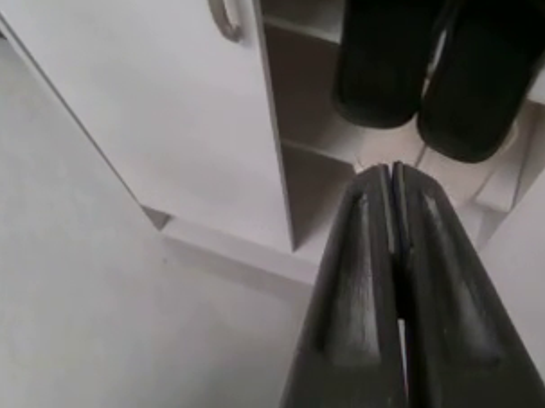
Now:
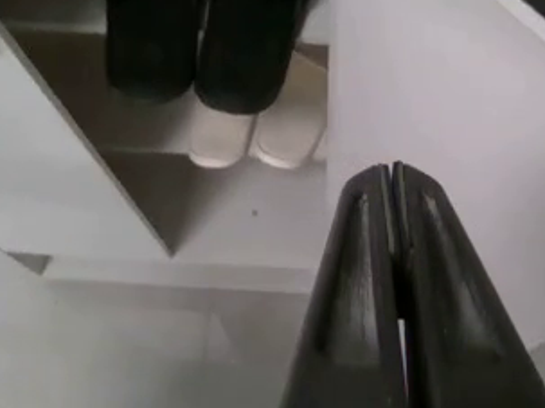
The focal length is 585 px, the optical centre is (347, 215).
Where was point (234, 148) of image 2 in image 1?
hidden
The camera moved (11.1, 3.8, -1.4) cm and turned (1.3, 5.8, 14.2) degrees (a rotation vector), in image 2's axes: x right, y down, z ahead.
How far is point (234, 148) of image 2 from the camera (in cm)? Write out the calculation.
Same point in image 1: hidden, so can't triangulate
Estimated depth ≈ 68.0 cm
